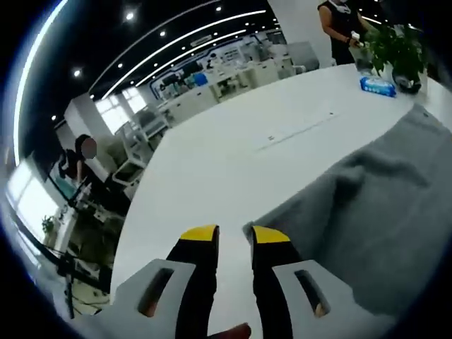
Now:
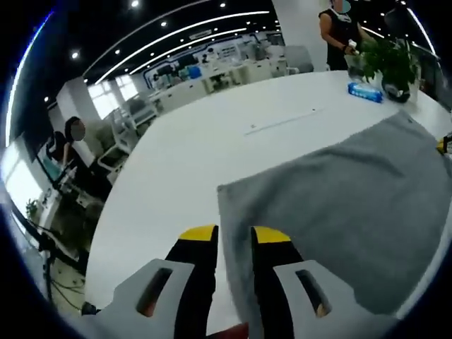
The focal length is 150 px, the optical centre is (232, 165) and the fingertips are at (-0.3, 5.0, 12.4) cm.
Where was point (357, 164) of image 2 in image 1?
[381, 174]
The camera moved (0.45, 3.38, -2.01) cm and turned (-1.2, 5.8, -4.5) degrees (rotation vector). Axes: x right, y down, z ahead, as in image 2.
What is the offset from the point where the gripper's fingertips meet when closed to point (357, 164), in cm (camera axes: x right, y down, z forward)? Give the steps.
In image 1: (381, 174)
Lens distortion: too large to triangulate
Estimated depth ~ 20.1 cm
Right of the camera ~ 22.6 cm
Down from the camera ~ -0.2 cm
Offset = (right, down, depth) - fingertips = (22.6, -0.2, 20.1) - (-0.3, 5.0, 12.4) = (22.9, -5.2, 7.7) cm
Between the fingers? no
